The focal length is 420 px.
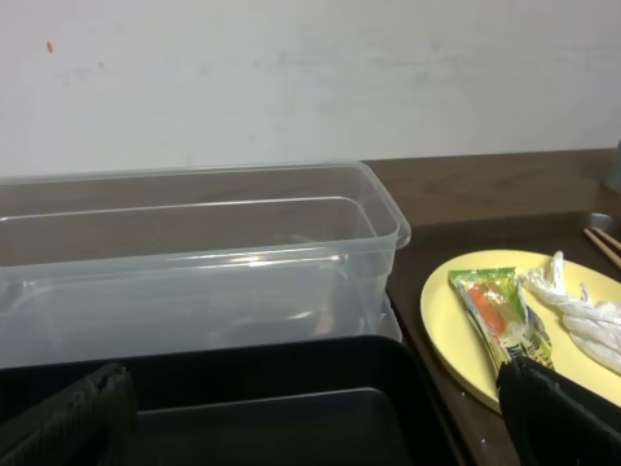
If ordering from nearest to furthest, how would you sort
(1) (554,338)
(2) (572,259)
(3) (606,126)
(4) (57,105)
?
(1) (554,338) → (2) (572,259) → (4) (57,105) → (3) (606,126)

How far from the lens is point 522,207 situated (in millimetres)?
508

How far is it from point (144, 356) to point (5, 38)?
44.9cm

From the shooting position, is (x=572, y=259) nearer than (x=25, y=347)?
No

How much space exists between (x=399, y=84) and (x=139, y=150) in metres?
0.364

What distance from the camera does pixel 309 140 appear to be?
1.953 ft

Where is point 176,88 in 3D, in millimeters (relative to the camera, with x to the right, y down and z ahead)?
(-170, -183, 533)

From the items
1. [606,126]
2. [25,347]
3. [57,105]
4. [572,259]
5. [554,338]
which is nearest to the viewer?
[25,347]

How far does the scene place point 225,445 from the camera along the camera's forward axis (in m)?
0.246

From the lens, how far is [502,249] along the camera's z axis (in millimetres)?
423

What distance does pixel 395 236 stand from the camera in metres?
0.256

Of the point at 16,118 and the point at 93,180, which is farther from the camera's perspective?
the point at 16,118

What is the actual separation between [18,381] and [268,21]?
45.2 centimetres

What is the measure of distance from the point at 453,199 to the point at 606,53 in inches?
13.41

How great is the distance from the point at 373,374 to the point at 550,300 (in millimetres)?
171

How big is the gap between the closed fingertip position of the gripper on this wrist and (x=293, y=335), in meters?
0.194

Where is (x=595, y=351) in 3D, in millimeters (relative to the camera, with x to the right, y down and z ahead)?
(204, 85, 295)

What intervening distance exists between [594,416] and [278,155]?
561mm

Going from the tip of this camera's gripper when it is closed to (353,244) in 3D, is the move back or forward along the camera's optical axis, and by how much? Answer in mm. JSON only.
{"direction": "forward", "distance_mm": 156}

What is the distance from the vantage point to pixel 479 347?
30.8 centimetres

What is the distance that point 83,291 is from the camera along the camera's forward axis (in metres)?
0.240

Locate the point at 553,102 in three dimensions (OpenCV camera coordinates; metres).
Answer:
(0.365, -0.196, 0.626)

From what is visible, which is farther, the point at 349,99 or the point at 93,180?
the point at 349,99

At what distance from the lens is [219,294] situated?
25.6cm

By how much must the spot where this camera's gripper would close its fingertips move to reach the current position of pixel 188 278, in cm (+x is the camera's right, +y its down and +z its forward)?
(-7.1, -0.7, 15.0)

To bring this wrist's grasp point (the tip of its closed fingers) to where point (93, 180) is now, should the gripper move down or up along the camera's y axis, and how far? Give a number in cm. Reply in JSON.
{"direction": "up", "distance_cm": 7.5}

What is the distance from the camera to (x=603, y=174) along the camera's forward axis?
1.955ft
